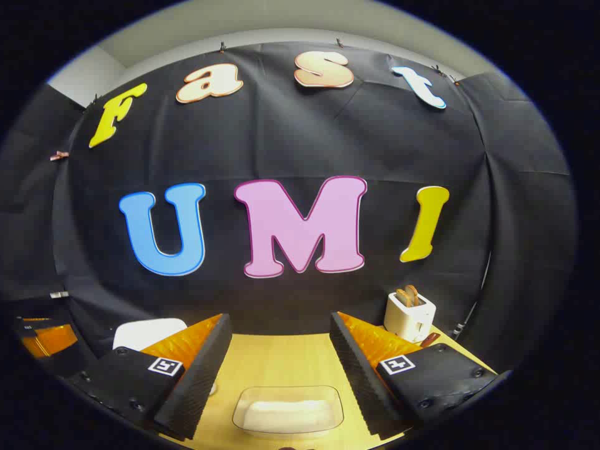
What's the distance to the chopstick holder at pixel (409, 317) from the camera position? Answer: 49.8 centimetres
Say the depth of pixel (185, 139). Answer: 46.7 centimetres
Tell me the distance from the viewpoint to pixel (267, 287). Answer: 57.7 centimetres
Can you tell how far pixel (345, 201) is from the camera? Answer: 53.4 centimetres
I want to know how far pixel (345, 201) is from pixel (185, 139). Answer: 49.7 centimetres
